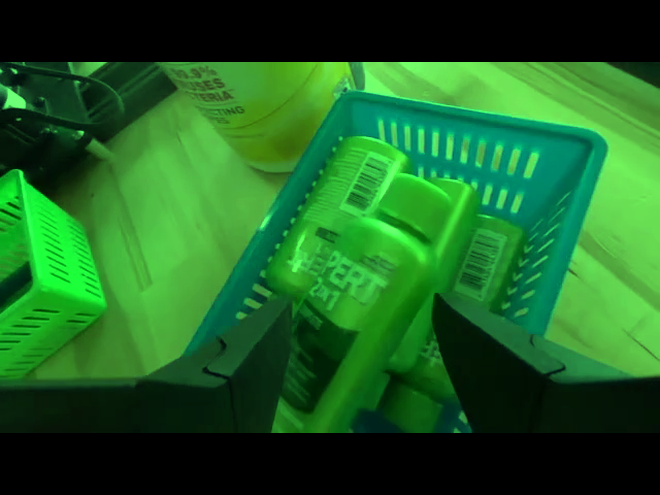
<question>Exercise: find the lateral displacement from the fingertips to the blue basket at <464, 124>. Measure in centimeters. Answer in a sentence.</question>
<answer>In the left-right direction, the blue basket at <464, 124> is displaced from the claw by 4.3 centimetres to the right.</answer>
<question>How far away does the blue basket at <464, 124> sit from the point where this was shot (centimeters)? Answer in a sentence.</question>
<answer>Measured from the camera, the blue basket at <464, 124> is 13.8 centimetres away.</answer>
